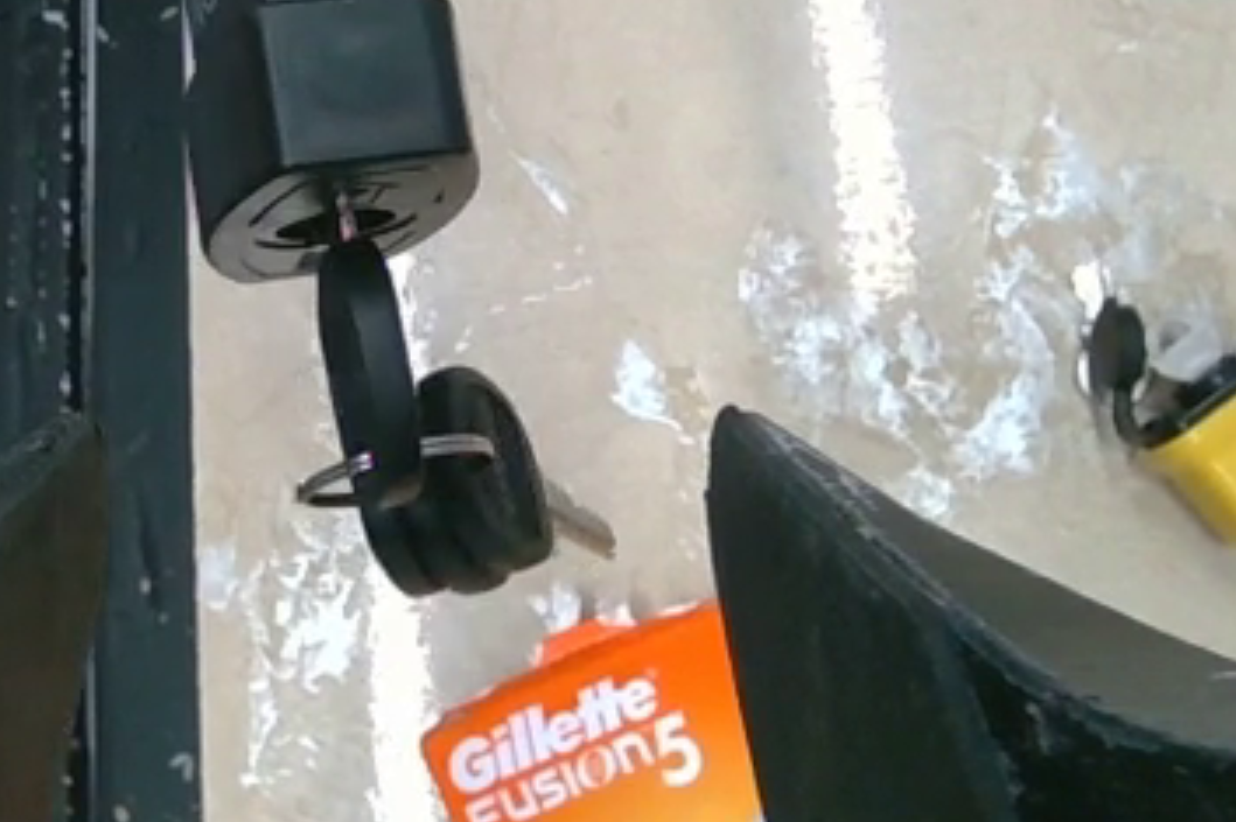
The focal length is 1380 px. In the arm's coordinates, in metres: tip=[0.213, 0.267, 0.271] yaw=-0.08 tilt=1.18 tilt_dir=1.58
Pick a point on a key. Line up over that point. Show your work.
Key: pixel (484, 519)
Going straight down, the gripper lands at: (403, 441)
Gap right in the picture ≈ 0.009 m
Gap up in the picture ≈ -0.008 m
Picture right, in the arm's axes = (cos(yaw), sin(yaw)) = (cos(-0.08), sin(-0.08)) = (0.997, -0.080)
Picture up, in the arm's axes = (-sin(yaw), cos(yaw)) = (0.080, 0.997)
Move = gap right × picture right + gap up × picture up = 0.009 × (0.997, -0.080) + (-0.008) × (0.080, 0.997) = (0.008, -0.009) m
Target = tip + move = (0.213, 0.267) + (0.008, -0.009) = (0.221, 0.258) m
Distance to move = √(0.008² + (-0.009)²) = 0.012 m
Lined up before the move (within 0.02 m)? 0.012 < 0.02, so yes
